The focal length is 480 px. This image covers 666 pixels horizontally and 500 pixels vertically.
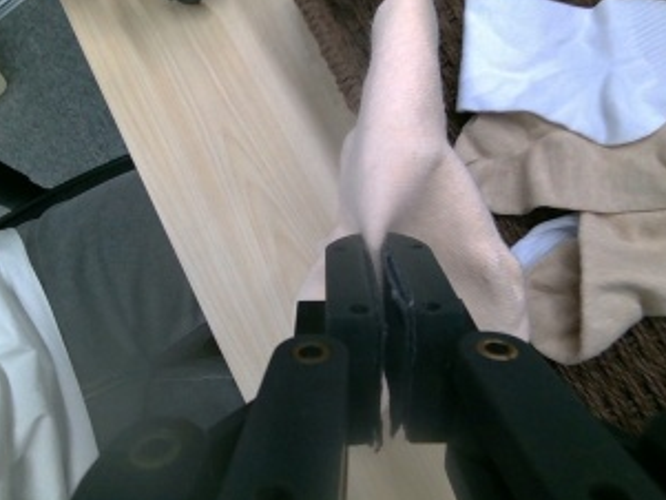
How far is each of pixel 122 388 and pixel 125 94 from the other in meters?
0.254

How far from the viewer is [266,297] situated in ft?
1.059

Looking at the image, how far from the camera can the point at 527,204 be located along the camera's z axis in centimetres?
27.0

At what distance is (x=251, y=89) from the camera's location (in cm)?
34.0

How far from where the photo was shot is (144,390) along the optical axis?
0.454 metres

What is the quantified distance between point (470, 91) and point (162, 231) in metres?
0.290

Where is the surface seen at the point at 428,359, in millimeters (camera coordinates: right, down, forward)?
(16, 18, 79)

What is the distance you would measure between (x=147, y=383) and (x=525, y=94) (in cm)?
40.3

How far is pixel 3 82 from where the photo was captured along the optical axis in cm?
116.7

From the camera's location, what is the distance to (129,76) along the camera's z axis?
36.3 centimetres

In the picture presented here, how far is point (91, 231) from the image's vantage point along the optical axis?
438mm

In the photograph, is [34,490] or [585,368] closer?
[585,368]

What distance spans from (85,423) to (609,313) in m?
0.409

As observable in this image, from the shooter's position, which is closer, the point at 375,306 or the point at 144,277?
the point at 375,306

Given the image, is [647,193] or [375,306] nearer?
[375,306]

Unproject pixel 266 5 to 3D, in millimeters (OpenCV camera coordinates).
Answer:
(-48, -177, 345)

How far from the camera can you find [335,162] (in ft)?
1.054
